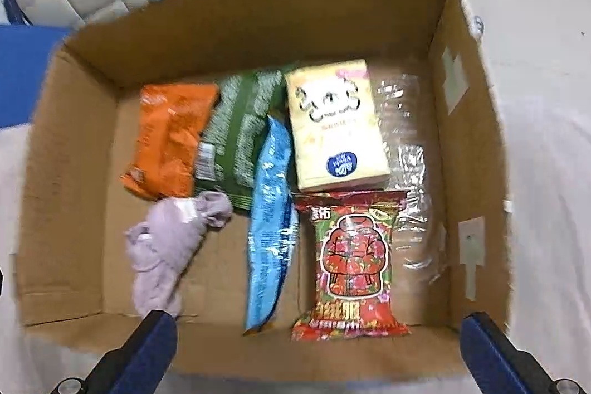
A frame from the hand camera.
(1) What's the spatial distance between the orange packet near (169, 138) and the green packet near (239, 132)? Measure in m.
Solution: Approximately 0.063m.
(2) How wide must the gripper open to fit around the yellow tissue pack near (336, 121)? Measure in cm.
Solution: Probably around 6.2cm.
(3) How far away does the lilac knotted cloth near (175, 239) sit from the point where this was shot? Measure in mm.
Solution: It's 247mm away.
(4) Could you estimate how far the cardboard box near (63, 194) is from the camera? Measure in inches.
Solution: Depth: 9.5in.
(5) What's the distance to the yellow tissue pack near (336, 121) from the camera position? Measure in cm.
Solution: The yellow tissue pack near (336, 121) sits about 23.2cm away.
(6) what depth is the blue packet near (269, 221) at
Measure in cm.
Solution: 24.8cm from the camera.
